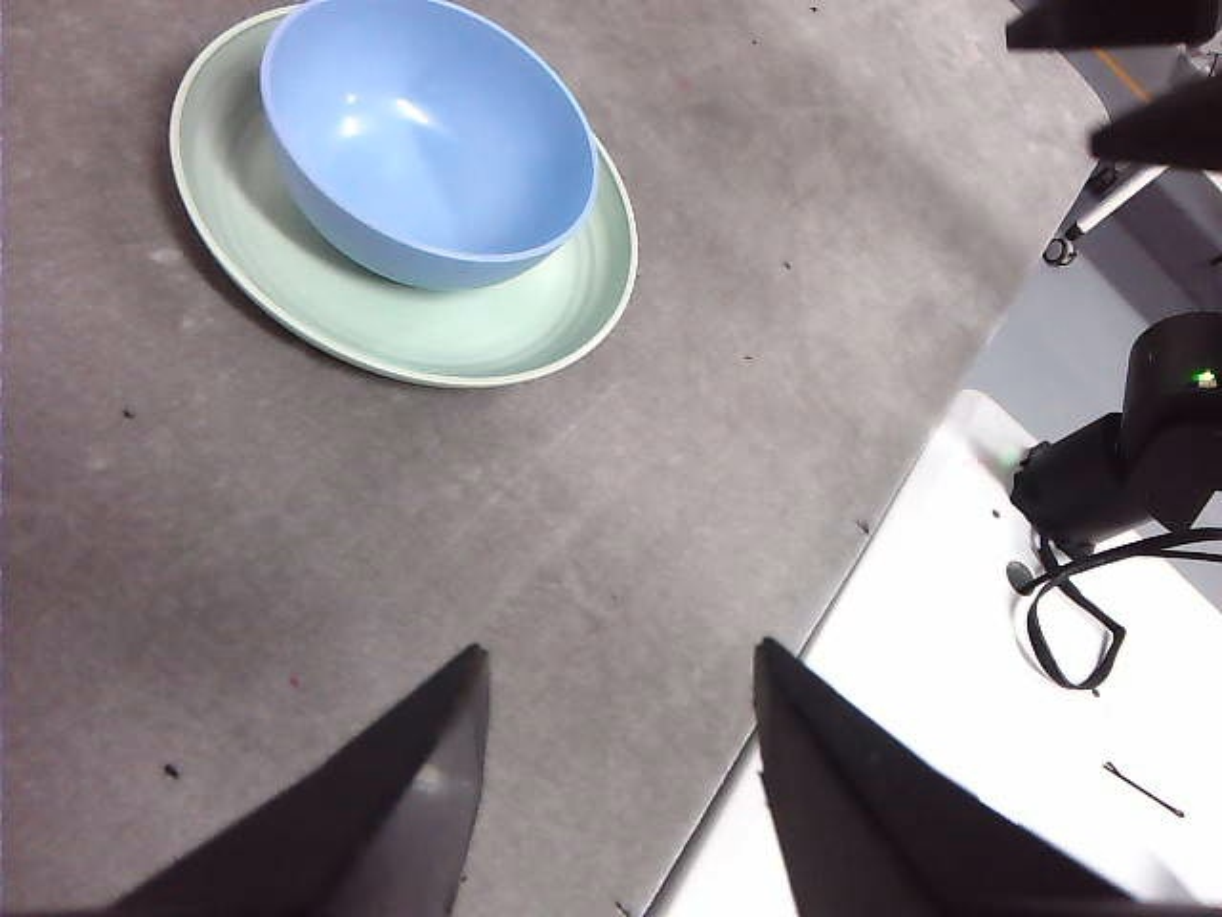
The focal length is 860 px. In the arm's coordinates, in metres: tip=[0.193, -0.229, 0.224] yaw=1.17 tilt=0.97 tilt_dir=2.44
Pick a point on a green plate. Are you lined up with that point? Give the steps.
Green plate: at (520, 329)
Spot straight below the gripper: (383, 856)
Error right in the picture: about 0.028 m
Error up in the picture: about 0.217 m
Picture right, in the arm's axes = (cos(yaw), sin(yaw)) = (cos(1.17), sin(1.17)) = (0.390, 0.921)
Picture up, in the arm's axes = (-sin(yaw), cos(yaw)) = (-0.921, 0.390)
Move = error right * picture right + error up * picture up = 0.028 * (0.390, 0.921) + 0.217 * (-0.921, 0.390) = (-0.189, 0.110) m
Target = tip + move = (0.193, -0.229) + (-0.189, 0.110) = (0.004, -0.119) m
Length of the move = sqrt((-0.189)^2 + 0.110^2) = 0.219 m
Lined up (within 0.02 m)? 0.219 >= 0.02, so no
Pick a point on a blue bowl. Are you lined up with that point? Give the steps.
Blue bowl: at (434, 148)
Spot straight below the gripper: (383, 856)
Error right in the picture: about -0.024 m (measured in the arm's xy plane; from this camera angle, the point appears right of the landing spot)
Error up in the picture: about 0.299 m
Picture right, in the arm's axes = (cos(yaw), sin(yaw)) = (cos(1.17), sin(1.17)) = (0.390, 0.921)
Picture up, in the arm's axes = (-sin(yaw), cos(yaw)) = (-0.921, 0.390)
Move = error right * picture right + error up * picture up = -0.024 * (0.390, 0.921) + 0.299 * (-0.921, 0.390) = (-0.285, 0.095) m
Target = tip + move = (0.193, -0.229) + (-0.285, 0.095) = (-0.092, -0.134) m
Length of the move = sqrt((-0.285)^2 + 0.095^2) = 0.300 m
Lined up (within 0.02 m)? 0.300 >= 0.02, so no
